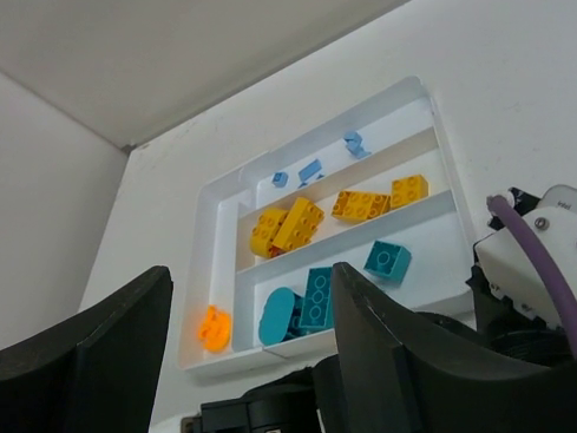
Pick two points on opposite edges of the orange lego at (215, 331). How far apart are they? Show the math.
Real size ≈ 4.8 cm
Opposite edges: (208, 349), (223, 312)
Size in the image = sqrt((223 - 208)^2 + (349 - 312)^2) = 40 px
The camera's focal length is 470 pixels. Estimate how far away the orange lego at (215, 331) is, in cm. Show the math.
Distance from the camera = focal length * real size / size in the image = 470 * 4.8 / 40 = 56.4 cm
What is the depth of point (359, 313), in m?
0.10
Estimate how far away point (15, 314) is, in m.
0.84
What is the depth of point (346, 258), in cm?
49.5
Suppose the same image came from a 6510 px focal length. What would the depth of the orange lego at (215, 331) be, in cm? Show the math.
Distance from the camera = focal length * real size / size in the image = 6510 * 4.8 / 40 = 781.2 cm
